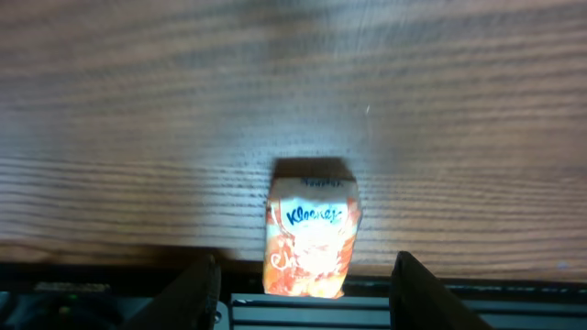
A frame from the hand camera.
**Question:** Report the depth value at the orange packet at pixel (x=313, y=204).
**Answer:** The range from the camera to the orange packet at pixel (x=313, y=204) is 15.8 cm.

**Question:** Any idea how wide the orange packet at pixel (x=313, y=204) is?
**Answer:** The breadth of the orange packet at pixel (x=313, y=204) is about 4.9 cm.

